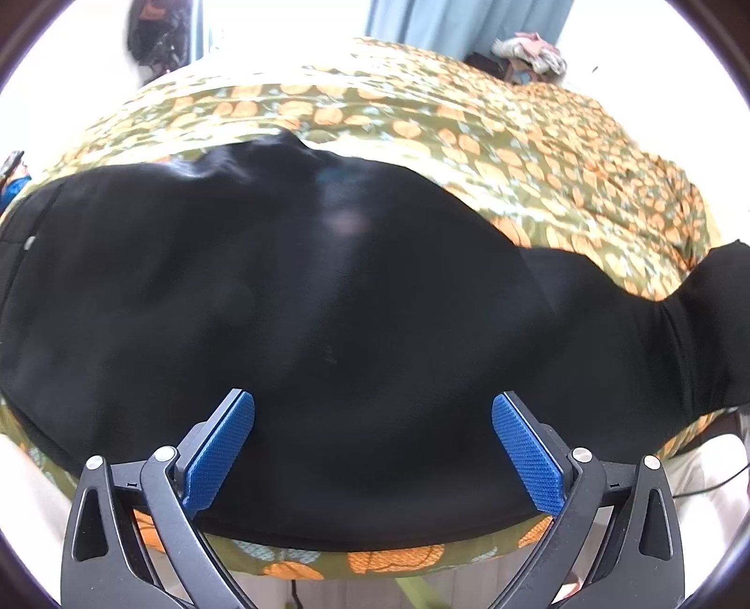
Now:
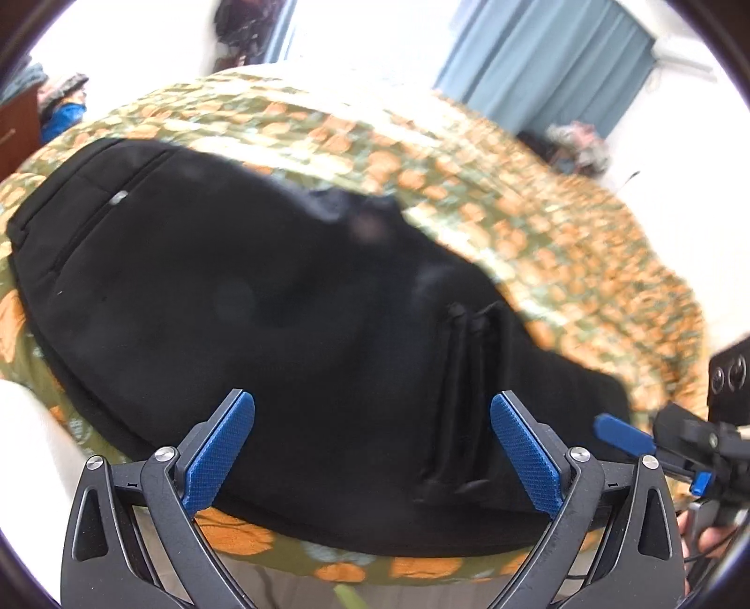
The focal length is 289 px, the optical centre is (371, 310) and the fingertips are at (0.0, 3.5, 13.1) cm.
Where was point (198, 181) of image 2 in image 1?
[84, 198]
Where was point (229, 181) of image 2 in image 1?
[107, 183]
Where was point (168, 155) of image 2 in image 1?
[63, 187]
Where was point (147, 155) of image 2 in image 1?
[48, 196]
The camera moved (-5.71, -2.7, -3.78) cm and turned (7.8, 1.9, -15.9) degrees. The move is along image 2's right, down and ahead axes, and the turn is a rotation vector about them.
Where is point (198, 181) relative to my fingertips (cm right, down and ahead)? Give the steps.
Match in image 1: (84, 198)
Lens distortion: too large to triangulate
Estimated depth ≈ 15.6 cm
Right of the camera ≈ -11.6 cm
Down from the camera ≈ -8.7 cm
From the fingertips = (right, down, depth) − fingertips = (-11.6, -8.7, 15.6) − (0.0, 3.5, 13.1) = (-11.6, -12.2, 2.5) cm
Between the fingers? no
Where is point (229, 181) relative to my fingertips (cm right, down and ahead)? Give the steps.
Match in image 1: (107, 183)
Lens distortion: too large to triangulate
Estimated depth ≈ 16.6 cm
Right of the camera ≈ -9.6 cm
Down from the camera ≈ -8.8 cm
From the fingertips = (right, down, depth) − fingertips = (-9.6, -8.8, 16.6) − (0.0, 3.5, 13.1) = (-9.6, -12.3, 3.5) cm
Between the fingers? no
